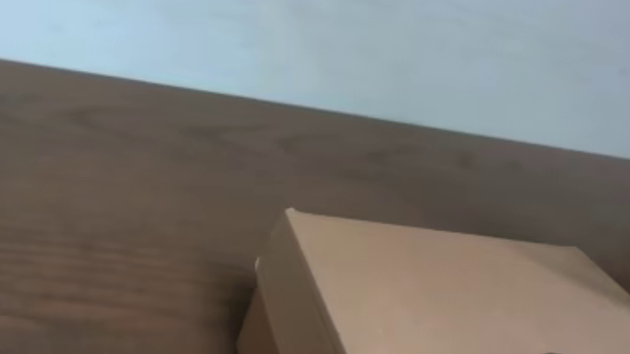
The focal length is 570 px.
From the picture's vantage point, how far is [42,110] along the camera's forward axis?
482mm

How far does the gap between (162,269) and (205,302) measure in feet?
0.12

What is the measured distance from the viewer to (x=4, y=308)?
0.959ft

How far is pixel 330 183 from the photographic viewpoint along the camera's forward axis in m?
0.54

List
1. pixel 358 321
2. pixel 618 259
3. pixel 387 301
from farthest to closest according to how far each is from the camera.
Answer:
pixel 618 259 > pixel 387 301 > pixel 358 321

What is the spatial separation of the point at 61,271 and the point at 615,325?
304 millimetres

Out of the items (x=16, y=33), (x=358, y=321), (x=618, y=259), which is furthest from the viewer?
(x=618, y=259)

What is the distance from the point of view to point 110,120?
1.651ft

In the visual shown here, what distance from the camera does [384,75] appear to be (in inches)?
27.52

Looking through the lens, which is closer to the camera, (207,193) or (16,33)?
(207,193)

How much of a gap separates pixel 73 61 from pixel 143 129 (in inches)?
4.90

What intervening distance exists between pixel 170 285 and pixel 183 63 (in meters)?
0.32

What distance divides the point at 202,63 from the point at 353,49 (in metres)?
0.18

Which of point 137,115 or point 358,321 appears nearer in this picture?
point 358,321

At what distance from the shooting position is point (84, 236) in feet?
1.19

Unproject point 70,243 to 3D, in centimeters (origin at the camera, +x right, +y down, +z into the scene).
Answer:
(-15.9, 4.3, 35.3)

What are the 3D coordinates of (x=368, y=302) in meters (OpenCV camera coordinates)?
(0.022, 0.052, 0.236)

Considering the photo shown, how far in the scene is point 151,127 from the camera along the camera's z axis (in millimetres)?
520

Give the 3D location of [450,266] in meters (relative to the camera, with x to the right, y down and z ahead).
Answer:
(0.066, 0.044, 0.286)

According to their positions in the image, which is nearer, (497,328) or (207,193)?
(497,328)

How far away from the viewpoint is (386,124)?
73.2 centimetres

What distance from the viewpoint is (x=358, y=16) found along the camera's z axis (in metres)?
0.65

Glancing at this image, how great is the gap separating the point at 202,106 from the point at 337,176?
0.533ft
